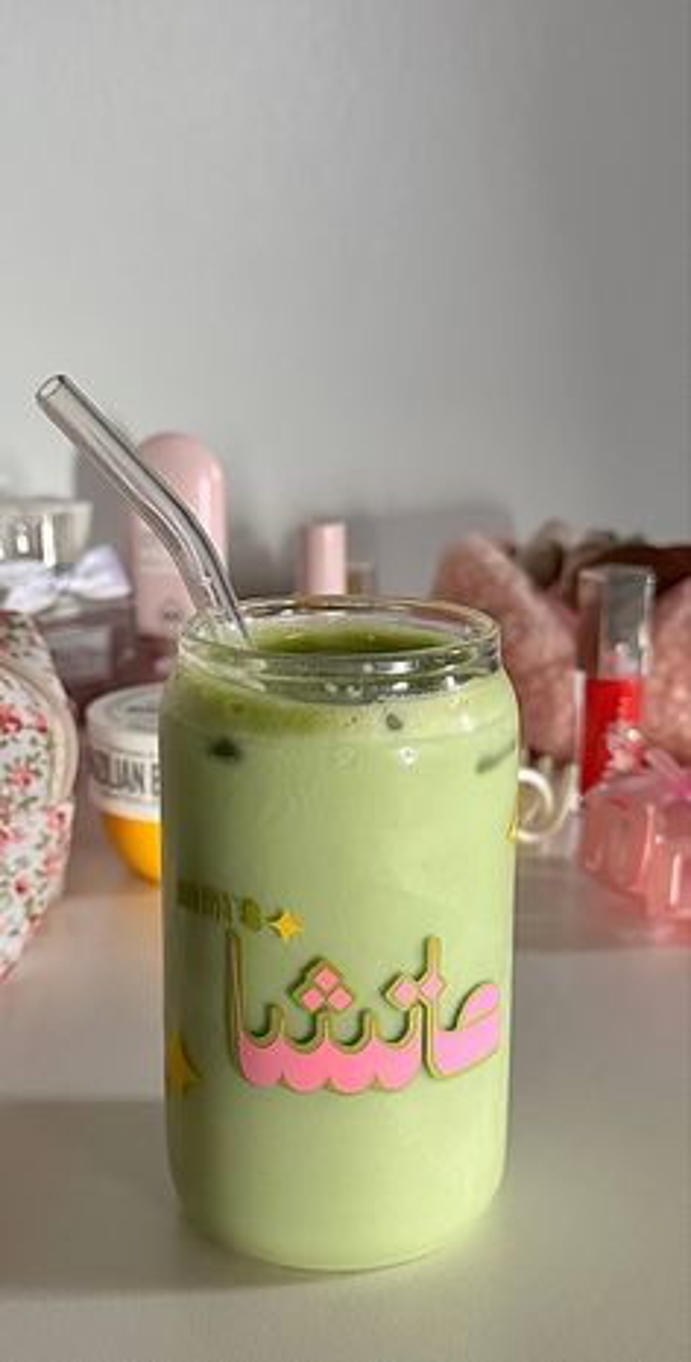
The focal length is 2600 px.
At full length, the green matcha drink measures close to 13.7 centimeters.
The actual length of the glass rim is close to 6.8 centimeters.
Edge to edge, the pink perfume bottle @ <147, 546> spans 3.0 centimeters.
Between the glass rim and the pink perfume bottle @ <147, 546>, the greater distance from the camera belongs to the pink perfume bottle.
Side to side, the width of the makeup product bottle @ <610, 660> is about 2.2 centimeters.
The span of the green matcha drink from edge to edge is 7.0 centimeters.
